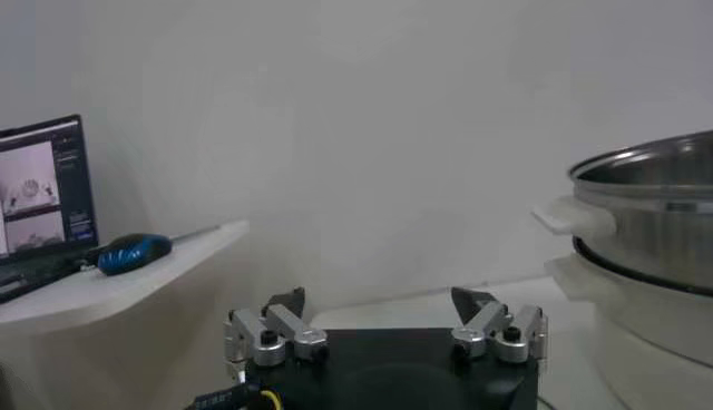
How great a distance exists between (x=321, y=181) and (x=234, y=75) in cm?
24.6

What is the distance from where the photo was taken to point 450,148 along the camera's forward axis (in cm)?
62.6

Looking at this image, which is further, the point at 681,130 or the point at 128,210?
the point at 128,210

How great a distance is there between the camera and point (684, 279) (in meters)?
0.246

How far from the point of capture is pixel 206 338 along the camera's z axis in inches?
30.40

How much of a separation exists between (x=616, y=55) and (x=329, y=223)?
1.773 feet

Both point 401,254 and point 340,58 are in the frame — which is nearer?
point 340,58

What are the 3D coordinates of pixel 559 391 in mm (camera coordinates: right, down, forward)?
(208, 190, 377)

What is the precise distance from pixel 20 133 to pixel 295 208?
1.716 ft

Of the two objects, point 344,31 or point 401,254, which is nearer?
point 344,31

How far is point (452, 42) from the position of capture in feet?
1.944

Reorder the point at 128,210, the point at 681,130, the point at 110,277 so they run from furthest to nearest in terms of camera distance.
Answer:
the point at 128,210
the point at 681,130
the point at 110,277

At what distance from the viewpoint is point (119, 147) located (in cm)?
71.5

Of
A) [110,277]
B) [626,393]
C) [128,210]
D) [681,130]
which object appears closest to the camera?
[626,393]

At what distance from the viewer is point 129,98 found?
0.694 m

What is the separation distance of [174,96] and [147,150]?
0.121m

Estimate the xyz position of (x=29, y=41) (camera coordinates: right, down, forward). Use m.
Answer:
(-0.640, -0.322, 0.704)

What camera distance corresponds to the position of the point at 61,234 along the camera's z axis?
65.3 cm

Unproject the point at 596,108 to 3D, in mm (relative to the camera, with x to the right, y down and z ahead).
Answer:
(379, -159, 580)

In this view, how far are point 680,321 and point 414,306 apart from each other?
41.8 centimetres

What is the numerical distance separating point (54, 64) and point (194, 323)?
581 mm

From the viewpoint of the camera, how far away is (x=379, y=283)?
69.4cm

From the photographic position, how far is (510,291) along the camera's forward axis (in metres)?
0.614
